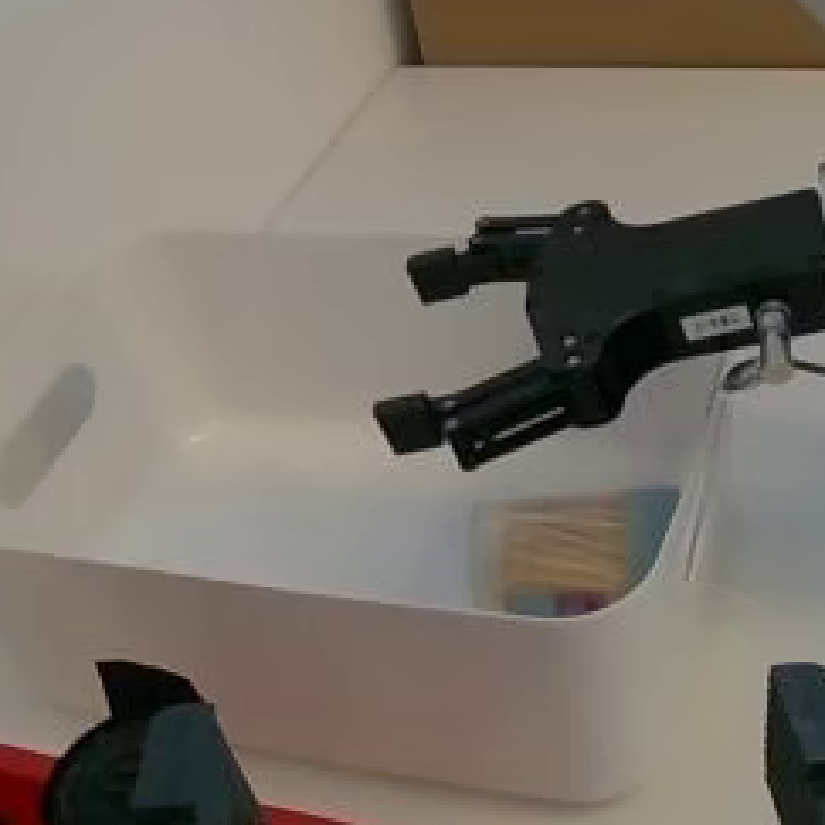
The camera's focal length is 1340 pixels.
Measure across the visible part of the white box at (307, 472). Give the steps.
Physical size ~ 21.6 cm
Opposite edges: (259, 747), (349, 239)
Size in the image = sqrt((349 - 259)**2 + (747 - 239)**2) = 516 px
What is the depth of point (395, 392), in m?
0.63
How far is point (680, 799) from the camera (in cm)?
46.4
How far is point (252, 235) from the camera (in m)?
0.60
